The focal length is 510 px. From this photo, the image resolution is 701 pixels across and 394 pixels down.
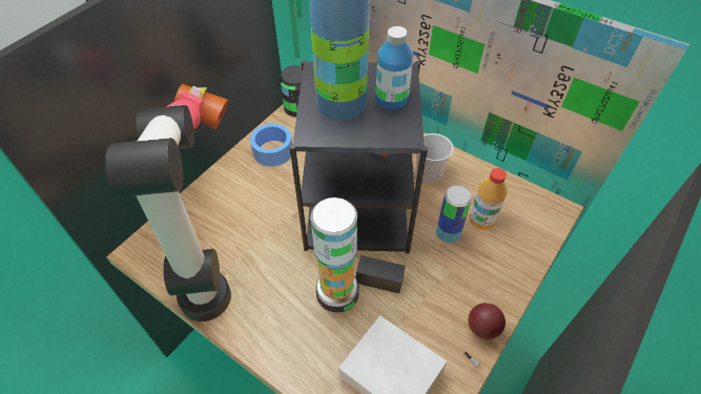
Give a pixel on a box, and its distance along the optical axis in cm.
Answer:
(392,370), 86.9 cm

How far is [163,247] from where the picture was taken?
82.2 centimetres

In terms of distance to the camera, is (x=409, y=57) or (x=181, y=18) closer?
(x=409, y=57)

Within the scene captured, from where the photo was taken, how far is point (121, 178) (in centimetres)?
68.1

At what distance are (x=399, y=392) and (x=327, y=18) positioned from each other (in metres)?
0.60

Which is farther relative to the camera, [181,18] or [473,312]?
[181,18]

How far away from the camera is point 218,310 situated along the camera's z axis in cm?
96.1

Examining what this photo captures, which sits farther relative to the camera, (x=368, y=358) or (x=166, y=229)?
(x=368, y=358)

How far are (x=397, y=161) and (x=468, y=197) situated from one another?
0.15 meters

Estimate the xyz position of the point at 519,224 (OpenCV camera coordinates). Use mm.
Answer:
(368, 60, 1119)

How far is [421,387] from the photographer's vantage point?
2.794 feet

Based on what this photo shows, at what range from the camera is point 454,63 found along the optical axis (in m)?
1.19

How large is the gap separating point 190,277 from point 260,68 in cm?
72.7

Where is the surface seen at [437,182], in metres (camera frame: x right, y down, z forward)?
(0.203, -0.034, 1.193)

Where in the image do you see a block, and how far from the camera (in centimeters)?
(379,274), 98.8 centimeters

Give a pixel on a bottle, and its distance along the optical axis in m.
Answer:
(394, 69), 0.824 m

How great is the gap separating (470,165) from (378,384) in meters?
0.59

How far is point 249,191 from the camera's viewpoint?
3.861ft

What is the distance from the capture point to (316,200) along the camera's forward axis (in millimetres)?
954

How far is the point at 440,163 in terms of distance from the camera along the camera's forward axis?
112.2 centimetres
